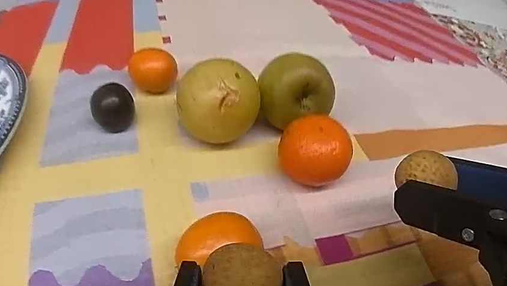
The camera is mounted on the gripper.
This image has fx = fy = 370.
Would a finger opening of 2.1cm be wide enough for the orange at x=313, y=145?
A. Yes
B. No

B.

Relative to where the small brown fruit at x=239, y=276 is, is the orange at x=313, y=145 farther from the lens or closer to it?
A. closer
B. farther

B.

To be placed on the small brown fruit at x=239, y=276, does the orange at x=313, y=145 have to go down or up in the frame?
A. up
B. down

B.

